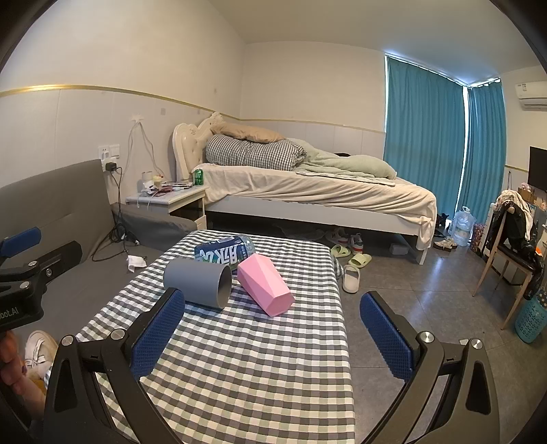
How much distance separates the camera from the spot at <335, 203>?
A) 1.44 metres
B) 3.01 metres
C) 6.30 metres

A)

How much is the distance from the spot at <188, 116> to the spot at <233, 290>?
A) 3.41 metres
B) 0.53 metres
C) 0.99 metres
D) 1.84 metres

D)

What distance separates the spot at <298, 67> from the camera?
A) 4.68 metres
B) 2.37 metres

B)

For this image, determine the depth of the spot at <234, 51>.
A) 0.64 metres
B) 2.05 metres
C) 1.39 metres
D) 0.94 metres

B)

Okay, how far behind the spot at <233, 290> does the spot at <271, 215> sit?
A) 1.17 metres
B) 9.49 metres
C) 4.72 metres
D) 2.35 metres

A)

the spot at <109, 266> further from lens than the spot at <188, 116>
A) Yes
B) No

B)

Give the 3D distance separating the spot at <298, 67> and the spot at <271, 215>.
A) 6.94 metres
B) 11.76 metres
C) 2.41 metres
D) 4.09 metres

C)

